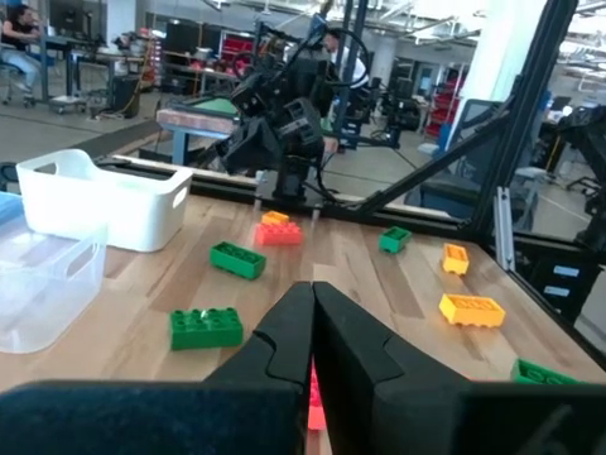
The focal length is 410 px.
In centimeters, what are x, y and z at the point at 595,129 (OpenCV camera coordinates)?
(52.3, -17.5, 75.8)

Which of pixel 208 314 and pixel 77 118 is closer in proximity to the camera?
pixel 208 314

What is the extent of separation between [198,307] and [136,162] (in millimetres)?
496

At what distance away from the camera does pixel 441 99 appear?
161.48 inches

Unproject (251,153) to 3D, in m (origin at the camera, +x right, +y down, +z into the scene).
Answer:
(-0.079, -0.113, 0.626)

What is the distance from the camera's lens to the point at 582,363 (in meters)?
0.45

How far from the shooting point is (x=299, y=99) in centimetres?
57.8

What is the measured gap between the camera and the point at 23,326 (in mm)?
300

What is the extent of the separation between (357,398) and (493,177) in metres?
0.73

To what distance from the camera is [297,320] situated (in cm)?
8.1

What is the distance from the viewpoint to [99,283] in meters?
0.40

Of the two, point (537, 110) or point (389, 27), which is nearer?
point (537, 110)

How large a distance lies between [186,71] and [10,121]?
1.91 meters

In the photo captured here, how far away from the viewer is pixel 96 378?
305mm

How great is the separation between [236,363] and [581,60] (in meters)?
4.72

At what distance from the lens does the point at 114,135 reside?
4248 mm

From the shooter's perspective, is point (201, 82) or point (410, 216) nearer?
point (410, 216)

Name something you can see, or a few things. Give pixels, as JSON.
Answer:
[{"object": "red block", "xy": [314, 394]}]
